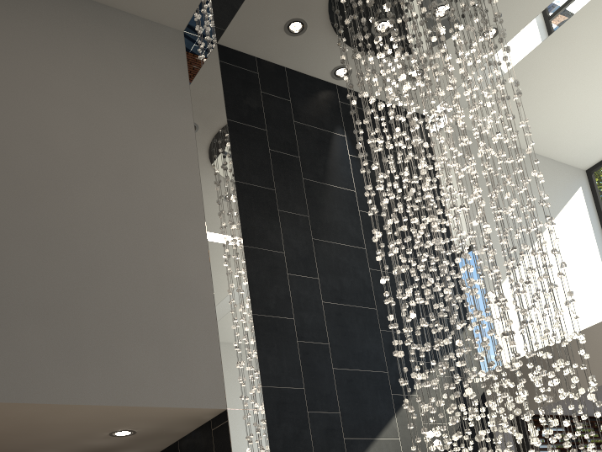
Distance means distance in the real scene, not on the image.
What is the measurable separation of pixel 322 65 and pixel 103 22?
1917mm

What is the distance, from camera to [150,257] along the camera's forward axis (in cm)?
509

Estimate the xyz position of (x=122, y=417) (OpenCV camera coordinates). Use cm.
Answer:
(-118, 124, 465)

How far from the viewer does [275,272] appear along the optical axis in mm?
5641

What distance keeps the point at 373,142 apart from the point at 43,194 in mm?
2424

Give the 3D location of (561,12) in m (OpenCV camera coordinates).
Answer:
(2.22, -1.76, 6.74)

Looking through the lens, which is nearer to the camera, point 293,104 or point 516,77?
point 293,104

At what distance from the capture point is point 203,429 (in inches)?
199

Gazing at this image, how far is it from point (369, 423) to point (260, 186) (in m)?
2.06

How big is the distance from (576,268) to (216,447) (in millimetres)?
4918

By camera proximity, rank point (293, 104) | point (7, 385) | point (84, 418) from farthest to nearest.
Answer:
point (293, 104) → point (84, 418) → point (7, 385)

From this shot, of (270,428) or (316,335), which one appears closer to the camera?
(270,428)

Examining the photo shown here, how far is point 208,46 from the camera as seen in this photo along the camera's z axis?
641 centimetres

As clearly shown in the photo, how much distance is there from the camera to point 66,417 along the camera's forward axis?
177 inches

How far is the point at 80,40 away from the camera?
18.7ft

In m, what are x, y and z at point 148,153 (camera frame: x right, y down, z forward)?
(-1.10, -0.49, 5.53)

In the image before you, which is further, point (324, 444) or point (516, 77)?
point (516, 77)

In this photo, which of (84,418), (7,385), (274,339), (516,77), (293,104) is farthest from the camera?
(516,77)

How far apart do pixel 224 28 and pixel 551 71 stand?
3163mm

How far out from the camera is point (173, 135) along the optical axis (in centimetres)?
575

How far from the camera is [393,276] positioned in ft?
20.8

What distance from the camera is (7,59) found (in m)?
5.26

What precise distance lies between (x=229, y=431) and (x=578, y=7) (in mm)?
4682
